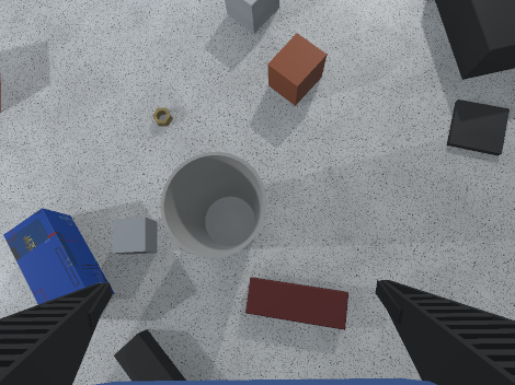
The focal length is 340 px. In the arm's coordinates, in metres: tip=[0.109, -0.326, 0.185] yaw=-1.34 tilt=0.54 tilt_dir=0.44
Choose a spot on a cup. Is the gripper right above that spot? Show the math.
Cup: pixel (214, 205)
Where the gripper would land: (266, 275)
Gap right in the picture ≈ -0.056 m
Gap up in the picture ≈ 0.078 m
Picture right, in the arm's axes = (cos(yaw), sin(yaw)) = (cos(-1.34), sin(-1.34)) = (0.229, -0.973)
Picture up, in the arm's axes = (-sin(yaw), cos(yaw)) = (0.973, 0.229)
Move = gap right · picture right + gap up · picture up = -0.056 · (0.229, -0.973) + 0.078 · (0.973, 0.229) = (0.063, 0.072) m
Target = tip + move = (0.109, -0.326) + (0.063, 0.072) = (0.172, -0.254) m
Distance to move = √(0.063² + 0.072²) = 0.096 m
Lined up (within 0.02 m)? 0.096 ≥ 0.02, so no
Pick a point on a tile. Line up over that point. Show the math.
Tile: pixel (478, 127)
Where the gripper would land: (266, 275)
Gap right in the picture ≈ 0.227 m
Gap up in the picture ≈ 0.151 m
Picture right, in the arm's axes = (cos(yaw), sin(yaw)) = (cos(-1.34), sin(-1.34)) = (0.229, -0.973)
Picture up, in the arm's axes = (-sin(yaw), cos(yaw)) = (0.973, 0.229)
Move = gap right · picture right + gap up · picture up = 0.227 · (0.229, -0.973) + 0.151 · (0.973, 0.229) = (0.199, -0.186) m
Target = tip + move = (0.109, -0.326) + (0.199, -0.186) = (0.308, -0.512) m
Distance to move = √(0.199² + (-0.186)²) = 0.272 m
Lined up to begin with (within 0.02 m)? 0.272 ≥ 0.02, so no
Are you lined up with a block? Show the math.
Block: pixel (297, 303)
Where the gripper would land: (266, 275)
Gap right in the picture ≈ 0.030 m
Gap up in the picture ≈ -0.028 m
Picture right, in the arm's axes = (cos(yaw), sin(yaw)) = (cos(-1.34), sin(-1.34)) = (0.229, -0.973)
Picture up, in the arm's axes = (-sin(yaw), cos(yaw)) = (0.973, 0.229)
Move = gap right · picture right + gap up · picture up = 0.030 · (0.229, -0.973) + (-0.028) · (0.973, 0.229) = (-0.020, -0.036) m
Target = tip + move = (0.109, -0.326) + (-0.020, -0.036) = (0.089, -0.362) m
Distance to move = √((-0.020)² + (-0.036)²) = 0.041 m
Lined up (within 0.02 m)? 0.041 ≥ 0.02, so no
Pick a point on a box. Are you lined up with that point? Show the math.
Box: pixel (53, 255)
Where the gripper would land: (266, 275)
Gap right in the picture ≈ -0.213 m
Gap up in the picture ≈ 0.022 m
Picture right, in the arm's axes = (cos(yaw), sin(yaw)) = (cos(-1.34), sin(-1.34)) = (0.229, -0.973)
Picture up, in the arm's axes = (-sin(yaw), cos(yaw)) = (0.973, 0.229)
Move = gap right · picture right + gap up · picture up = -0.213 · (0.229, -0.973) + 0.022 · (0.973, 0.229) = (-0.027, 0.212) m
Target = tip + move = (0.109, -0.326) + (-0.027, 0.212) = (0.082, -0.114) m
Distance to move = √((-0.027)² + 0.212²) = 0.214 m
Lined up (within 0.02 m)? 0.214 ≥ 0.02, so no
